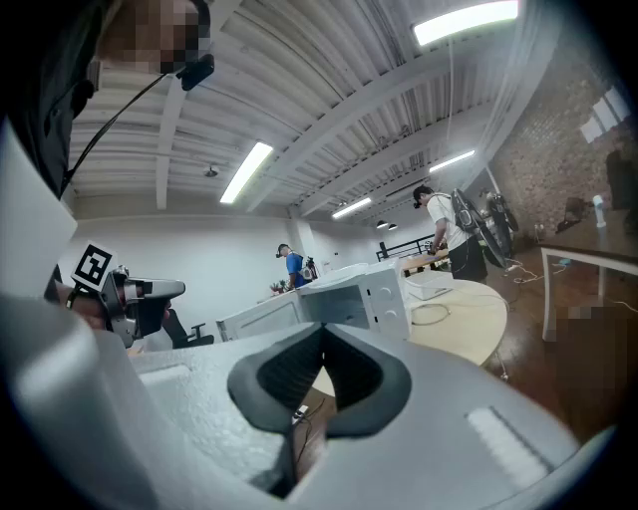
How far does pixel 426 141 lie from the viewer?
1.87 metres

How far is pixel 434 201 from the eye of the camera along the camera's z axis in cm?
106.2

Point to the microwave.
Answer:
[350, 299]
